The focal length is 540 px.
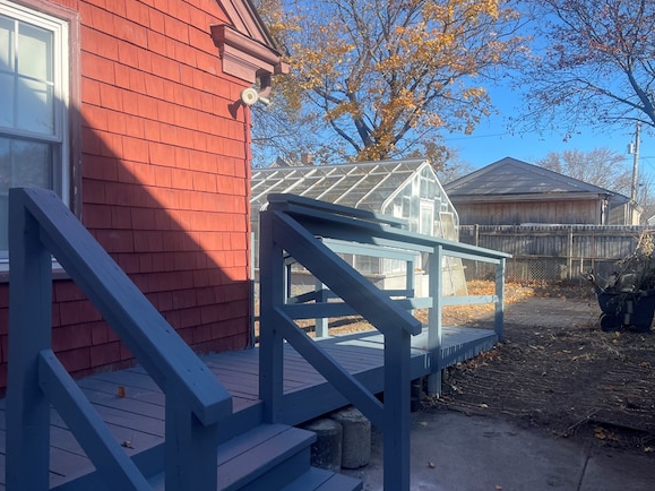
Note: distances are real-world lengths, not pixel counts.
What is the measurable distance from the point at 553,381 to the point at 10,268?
216 inches

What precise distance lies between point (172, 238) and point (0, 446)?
212 cm

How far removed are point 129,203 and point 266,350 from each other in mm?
1724

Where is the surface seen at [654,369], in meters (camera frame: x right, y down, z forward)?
(3.70, 1.40, 6.21)

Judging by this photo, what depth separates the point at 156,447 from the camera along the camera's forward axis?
7.58ft

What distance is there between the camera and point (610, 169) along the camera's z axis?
49.5 metres

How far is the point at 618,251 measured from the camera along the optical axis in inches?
600

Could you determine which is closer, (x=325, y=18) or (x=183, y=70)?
(x=183, y=70)

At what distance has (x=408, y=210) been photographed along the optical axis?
502 inches

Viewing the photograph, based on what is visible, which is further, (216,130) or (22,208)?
(216,130)

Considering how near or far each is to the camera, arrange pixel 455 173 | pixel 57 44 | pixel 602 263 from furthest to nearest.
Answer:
pixel 455 173 > pixel 602 263 > pixel 57 44

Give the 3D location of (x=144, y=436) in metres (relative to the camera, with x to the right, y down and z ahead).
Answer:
(-0.83, 0.86, 2.44)

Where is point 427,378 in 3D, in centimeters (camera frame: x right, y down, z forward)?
(96, 128, 525)

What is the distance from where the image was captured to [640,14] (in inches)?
575

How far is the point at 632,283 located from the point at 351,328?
15.3 feet

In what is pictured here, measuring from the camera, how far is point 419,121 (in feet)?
64.2

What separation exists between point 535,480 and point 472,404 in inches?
61.0

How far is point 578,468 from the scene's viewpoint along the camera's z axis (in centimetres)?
372

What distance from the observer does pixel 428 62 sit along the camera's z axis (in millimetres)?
18590

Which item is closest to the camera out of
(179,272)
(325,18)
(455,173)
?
(179,272)

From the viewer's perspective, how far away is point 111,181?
3.72 m

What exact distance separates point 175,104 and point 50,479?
3.05 metres

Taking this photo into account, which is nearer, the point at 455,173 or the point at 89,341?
the point at 89,341
